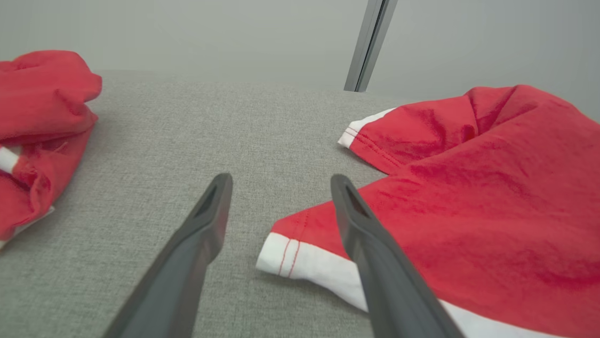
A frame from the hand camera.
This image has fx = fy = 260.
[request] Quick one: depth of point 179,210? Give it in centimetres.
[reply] approx. 17.3 cm
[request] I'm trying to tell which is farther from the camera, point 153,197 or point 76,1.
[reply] point 76,1
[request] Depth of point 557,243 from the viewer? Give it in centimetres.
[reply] approx. 15.6 cm
